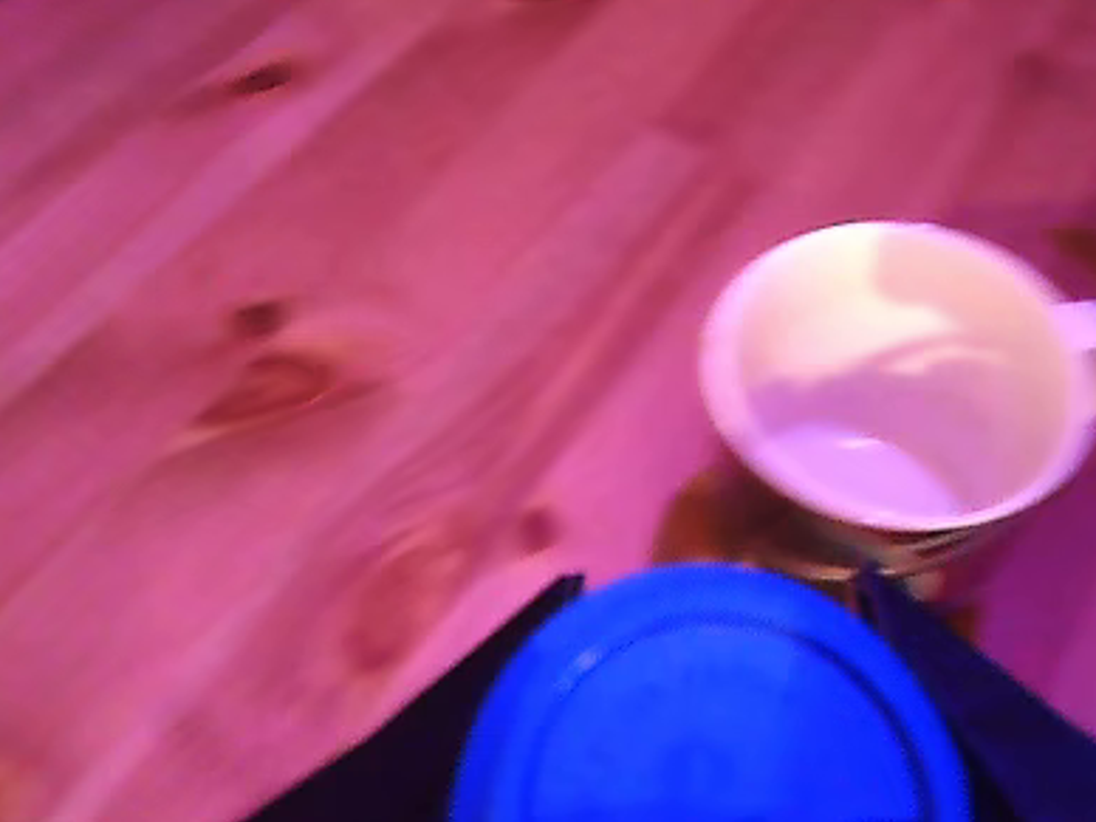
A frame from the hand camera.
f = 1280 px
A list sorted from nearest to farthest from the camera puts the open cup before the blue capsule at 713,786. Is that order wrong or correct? Wrong
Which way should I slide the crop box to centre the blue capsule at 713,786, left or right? Right
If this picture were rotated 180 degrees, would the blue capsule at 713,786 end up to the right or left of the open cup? Right
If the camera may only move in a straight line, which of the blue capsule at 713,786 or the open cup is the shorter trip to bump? The blue capsule
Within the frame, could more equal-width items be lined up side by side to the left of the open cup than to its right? Yes
